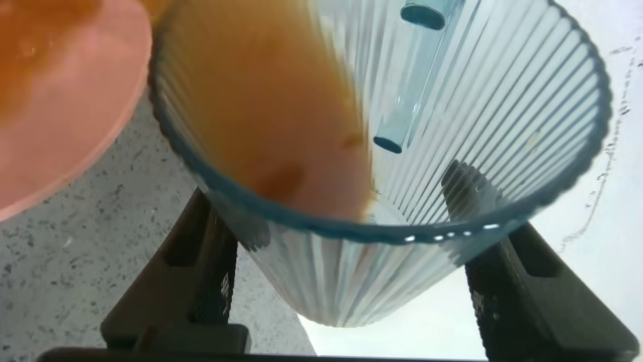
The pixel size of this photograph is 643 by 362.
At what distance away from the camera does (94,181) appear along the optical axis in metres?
0.169

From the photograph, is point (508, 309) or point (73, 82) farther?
point (73, 82)

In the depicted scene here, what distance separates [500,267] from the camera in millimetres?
83

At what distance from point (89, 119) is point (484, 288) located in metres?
0.132

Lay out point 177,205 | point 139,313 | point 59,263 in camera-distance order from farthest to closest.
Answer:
1. point 177,205
2. point 59,263
3. point 139,313

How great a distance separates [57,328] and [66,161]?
110mm

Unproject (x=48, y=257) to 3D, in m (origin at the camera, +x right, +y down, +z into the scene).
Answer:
(-0.128, 0.035, 0.153)

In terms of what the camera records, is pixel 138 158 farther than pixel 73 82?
Yes

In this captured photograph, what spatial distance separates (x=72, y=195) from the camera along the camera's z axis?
0.160 meters

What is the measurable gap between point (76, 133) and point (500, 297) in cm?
13.3

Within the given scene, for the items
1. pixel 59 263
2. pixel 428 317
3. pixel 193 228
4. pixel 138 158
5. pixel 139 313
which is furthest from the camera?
pixel 428 317

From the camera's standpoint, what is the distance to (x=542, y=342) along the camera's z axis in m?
0.067

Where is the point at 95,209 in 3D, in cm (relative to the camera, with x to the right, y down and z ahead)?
(-11.8, 1.3, 17.0)

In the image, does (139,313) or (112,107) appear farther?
(112,107)

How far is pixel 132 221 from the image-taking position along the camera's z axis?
188mm

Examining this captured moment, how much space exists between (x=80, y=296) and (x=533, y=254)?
0.656 ft

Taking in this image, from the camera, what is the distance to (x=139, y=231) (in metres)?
0.192

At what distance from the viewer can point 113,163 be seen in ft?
0.580

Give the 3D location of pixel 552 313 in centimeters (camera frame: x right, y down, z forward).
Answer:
(5.0, 2.7, 6.9)

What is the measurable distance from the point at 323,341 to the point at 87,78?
0.382 meters

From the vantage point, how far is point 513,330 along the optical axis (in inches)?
3.03

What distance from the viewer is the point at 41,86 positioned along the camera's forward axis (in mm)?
107
